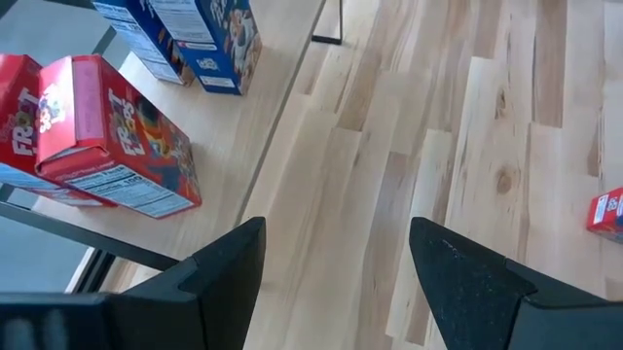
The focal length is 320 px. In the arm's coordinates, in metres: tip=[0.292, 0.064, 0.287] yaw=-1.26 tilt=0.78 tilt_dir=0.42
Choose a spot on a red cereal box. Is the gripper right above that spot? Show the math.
Red cereal box: pixel (20, 68)
Going straight down, the gripper lands at: (351, 295)
Error right in the picture: about -0.203 m
Error up in the picture: about 0.121 m
Picture right, in the arm's axes = (cos(yaw), sin(yaw)) = (cos(-1.26), sin(-1.26)) = (0.306, -0.952)
Picture up, in the arm's axes = (-sin(yaw), cos(yaw)) = (0.952, 0.306)
Move = error right * picture right + error up * picture up = -0.203 * (0.306, -0.952) + 0.121 * (0.952, 0.306) = (0.053, 0.230) m
Goal = tip + move = (0.292, 0.064) + (0.053, 0.230) = (0.345, 0.294) m
Length of the move = sqrt(0.053^2 + 0.230^2) = 0.236 m
Lined up (within 0.02 m)? 0.236 >= 0.02, so no
